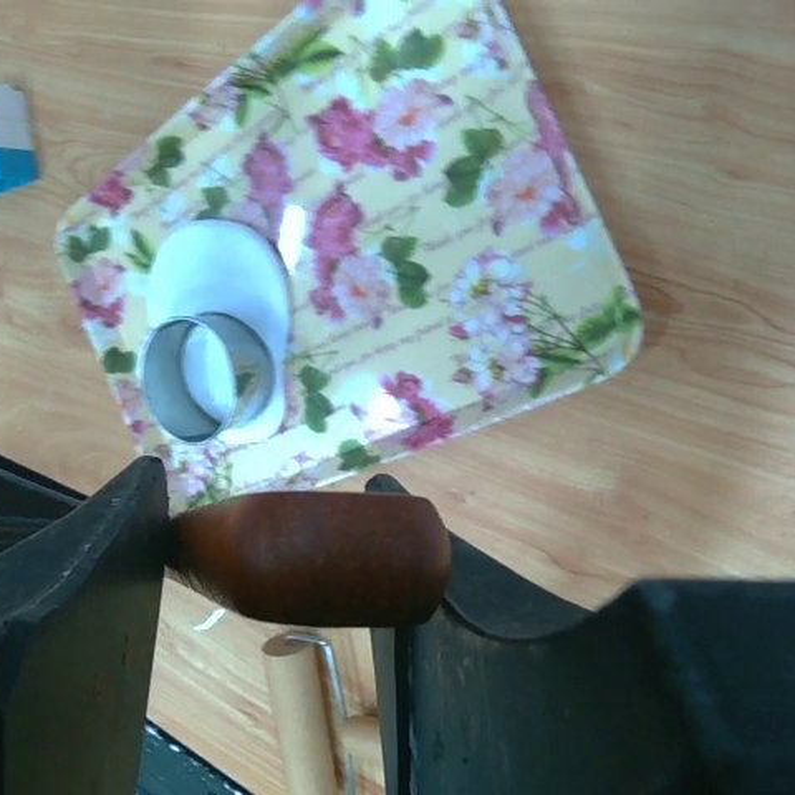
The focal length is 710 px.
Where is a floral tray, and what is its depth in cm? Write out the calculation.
Position in the image: (376, 123)
Endpoints: (249, 53), (418, 447)
Apparent size = √((418 − 249)² + (447 − 53)²) = 429 px
True size ≈ 21.3 cm
Depth = focal length × true size / apparent size = 710 × 21.3 / 429 = 35.3 cm
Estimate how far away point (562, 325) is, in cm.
30.8
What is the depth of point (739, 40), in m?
0.258
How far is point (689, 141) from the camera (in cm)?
27.2
